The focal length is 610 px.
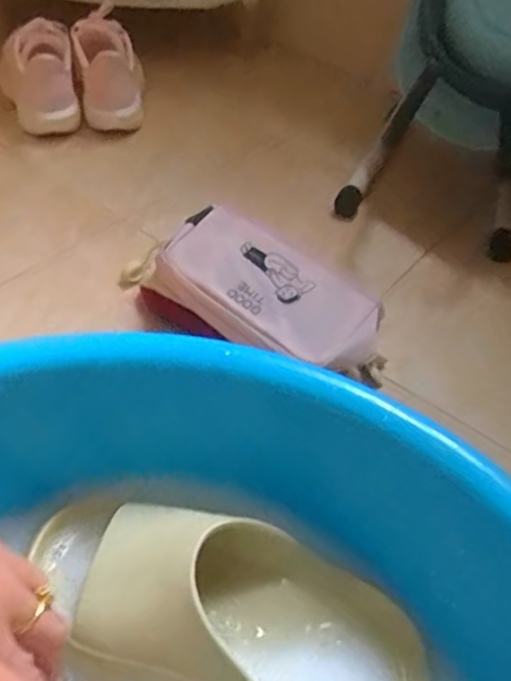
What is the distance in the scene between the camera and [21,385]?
1.230 feet

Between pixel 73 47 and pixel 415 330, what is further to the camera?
pixel 73 47

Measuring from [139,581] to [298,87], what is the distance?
0.946 meters

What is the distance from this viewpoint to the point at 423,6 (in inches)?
28.94

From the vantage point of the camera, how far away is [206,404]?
37.5 cm

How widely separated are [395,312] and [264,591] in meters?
0.456

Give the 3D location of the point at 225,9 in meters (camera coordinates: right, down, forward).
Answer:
(-0.055, -0.608, 1.127)

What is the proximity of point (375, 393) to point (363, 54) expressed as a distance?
30.13 inches

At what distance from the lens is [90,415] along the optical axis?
388 millimetres

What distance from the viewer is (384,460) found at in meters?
0.339

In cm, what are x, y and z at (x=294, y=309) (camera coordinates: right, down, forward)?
(3.6, -2.8, 55.8)

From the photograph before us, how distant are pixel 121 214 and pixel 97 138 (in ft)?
0.545

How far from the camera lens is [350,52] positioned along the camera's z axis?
3.220 feet

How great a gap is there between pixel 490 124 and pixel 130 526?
0.599 m

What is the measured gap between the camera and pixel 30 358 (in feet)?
1.205

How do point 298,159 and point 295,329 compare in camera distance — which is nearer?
point 295,329

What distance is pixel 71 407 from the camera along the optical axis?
386mm

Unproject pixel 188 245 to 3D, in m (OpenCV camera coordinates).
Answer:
(-0.065, -0.092, 0.600)

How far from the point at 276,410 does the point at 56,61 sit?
2.128ft

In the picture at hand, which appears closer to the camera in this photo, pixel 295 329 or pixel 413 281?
pixel 295 329

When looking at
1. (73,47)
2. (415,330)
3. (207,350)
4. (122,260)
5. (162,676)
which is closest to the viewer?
(162,676)

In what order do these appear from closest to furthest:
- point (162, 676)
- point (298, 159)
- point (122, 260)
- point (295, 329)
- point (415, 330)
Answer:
point (162, 676) → point (295, 329) → point (122, 260) → point (415, 330) → point (298, 159)

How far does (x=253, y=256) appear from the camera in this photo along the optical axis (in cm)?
58.3
